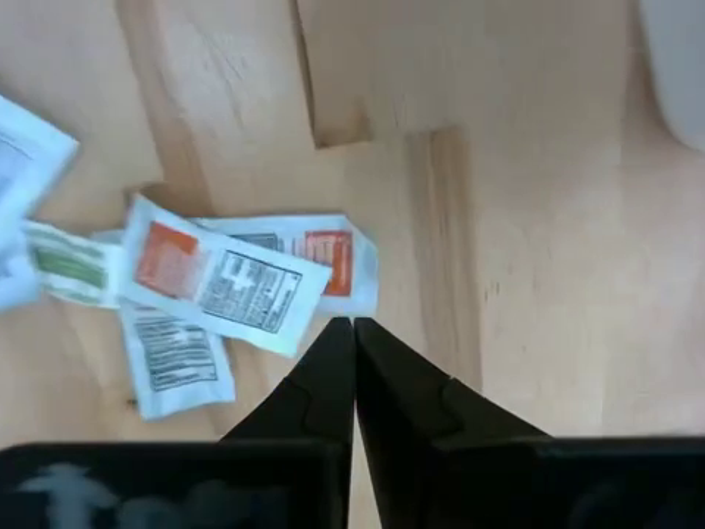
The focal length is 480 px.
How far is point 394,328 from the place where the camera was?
0.161 meters

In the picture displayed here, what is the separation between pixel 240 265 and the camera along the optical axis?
0.474ft

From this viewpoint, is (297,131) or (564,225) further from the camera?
(564,225)

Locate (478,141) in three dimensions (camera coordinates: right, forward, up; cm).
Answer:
(3.6, 14.1, 3.6)

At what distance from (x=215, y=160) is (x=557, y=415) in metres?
0.154

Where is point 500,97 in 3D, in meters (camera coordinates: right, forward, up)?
(0.041, 0.137, 0.047)

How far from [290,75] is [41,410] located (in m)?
0.141

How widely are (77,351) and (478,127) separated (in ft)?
0.477

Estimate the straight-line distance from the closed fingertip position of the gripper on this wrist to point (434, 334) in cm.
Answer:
6.1

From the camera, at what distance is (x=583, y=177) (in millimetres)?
149

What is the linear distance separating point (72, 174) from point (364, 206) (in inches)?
3.35

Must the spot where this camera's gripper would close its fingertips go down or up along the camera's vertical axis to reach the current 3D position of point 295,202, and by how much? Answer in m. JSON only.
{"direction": "up", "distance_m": 0.037}

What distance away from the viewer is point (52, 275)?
0.139 meters

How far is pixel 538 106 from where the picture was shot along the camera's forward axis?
139 millimetres

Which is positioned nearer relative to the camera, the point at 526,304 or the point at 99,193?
the point at 99,193

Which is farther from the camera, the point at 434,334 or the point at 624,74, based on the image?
the point at 434,334

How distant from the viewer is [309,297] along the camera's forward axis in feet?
0.496

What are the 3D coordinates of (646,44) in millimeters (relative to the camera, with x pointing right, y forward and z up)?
(81, 137, 61)

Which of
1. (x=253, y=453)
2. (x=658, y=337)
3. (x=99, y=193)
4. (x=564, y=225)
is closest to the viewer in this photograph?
(x=253, y=453)

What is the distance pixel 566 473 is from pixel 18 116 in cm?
14.4

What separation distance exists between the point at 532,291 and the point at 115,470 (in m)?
0.151

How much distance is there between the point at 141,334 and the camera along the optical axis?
150 millimetres

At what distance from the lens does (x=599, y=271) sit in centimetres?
16.4

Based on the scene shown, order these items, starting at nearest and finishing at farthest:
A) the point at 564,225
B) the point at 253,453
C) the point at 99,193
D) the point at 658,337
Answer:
the point at 253,453, the point at 99,193, the point at 564,225, the point at 658,337

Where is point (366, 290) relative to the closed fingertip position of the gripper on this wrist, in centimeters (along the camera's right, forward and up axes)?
(0.2, 4.4, 1.1)

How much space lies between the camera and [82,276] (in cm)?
14.0

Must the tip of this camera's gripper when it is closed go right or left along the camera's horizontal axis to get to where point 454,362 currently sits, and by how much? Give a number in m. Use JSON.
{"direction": "right", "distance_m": 0.033}
